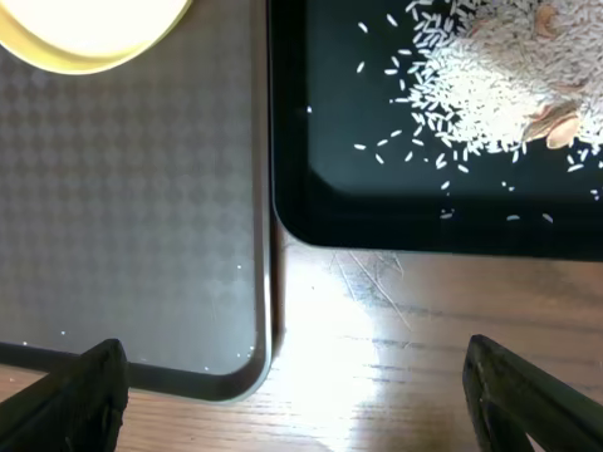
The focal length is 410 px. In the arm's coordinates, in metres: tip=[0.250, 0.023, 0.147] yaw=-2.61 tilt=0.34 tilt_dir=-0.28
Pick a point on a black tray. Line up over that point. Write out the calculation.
Black tray: pixel (359, 202)
Going straight down, the gripper lands at: (344, 250)
Gap right in the picture ≈ 0.004 m
Gap up in the picture ≈ 0.019 m
Picture right, in the arm's axes = (cos(yaw), sin(yaw)) = (cos(-2.61), sin(-2.61)) = (-0.862, -0.507)
Picture up, in the arm's axes = (-sin(yaw), cos(yaw)) = (0.507, -0.862)
Move = gap right * picture right + gap up * picture up = 0.004 * (-0.862, -0.507) + 0.019 * (0.507, -0.862) = (0.006, -0.018) m
Target = tip + move = (0.250, 0.023) + (0.006, -0.018) = (0.256, 0.005) m
Length of the move = sqrt(0.006^2 + (-0.018)^2) = 0.019 m
Lined up before the move (within 0.02 m)? 0.019 < 0.02, so yes
